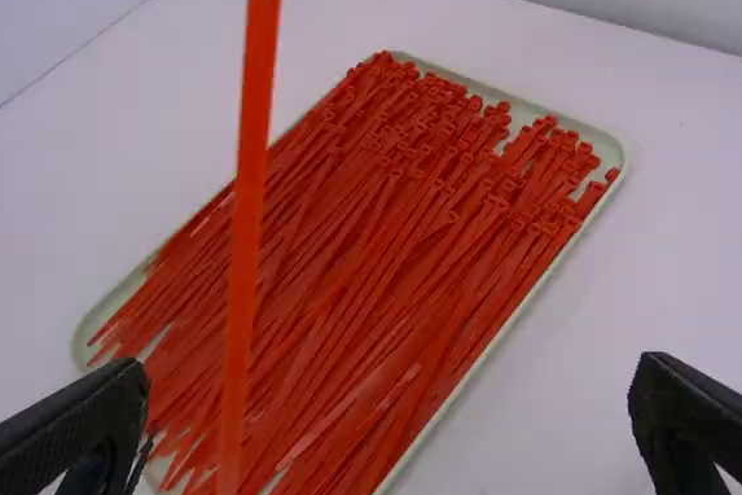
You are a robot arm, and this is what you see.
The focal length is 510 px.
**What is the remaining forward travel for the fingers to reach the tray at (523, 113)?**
Close to 0.330 m.

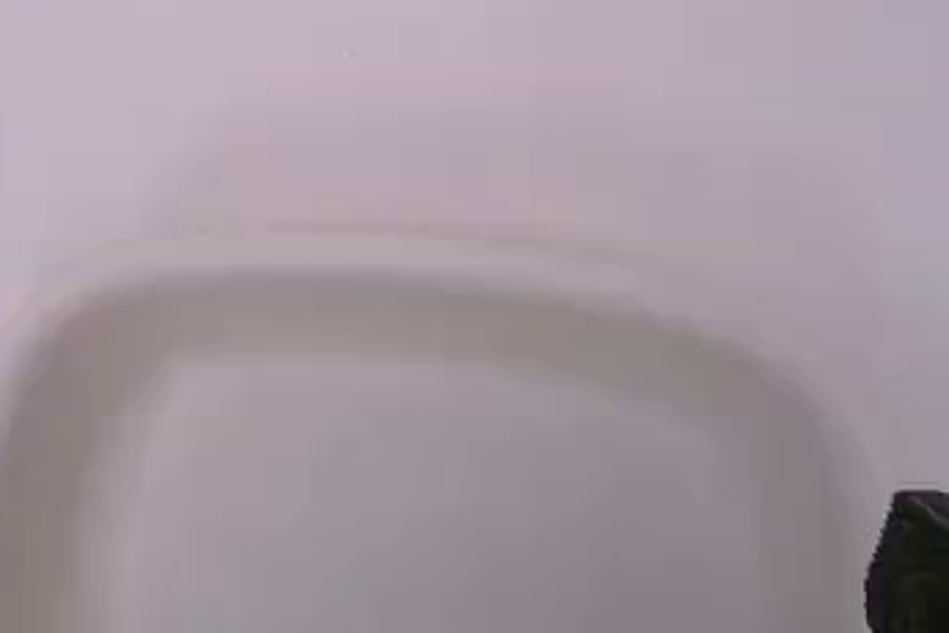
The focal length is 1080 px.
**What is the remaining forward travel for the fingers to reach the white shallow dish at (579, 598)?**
Close to 0.099 m.

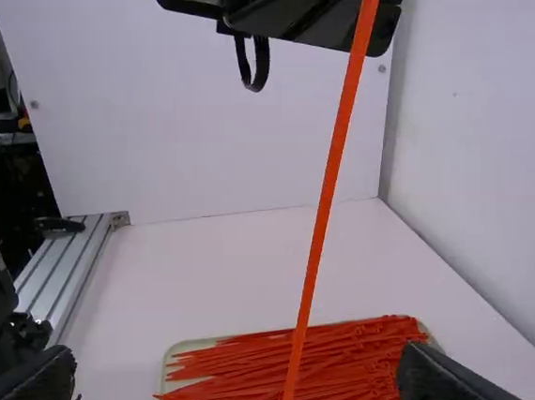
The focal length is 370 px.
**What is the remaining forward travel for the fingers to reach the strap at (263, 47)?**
Close to 0.156 m.

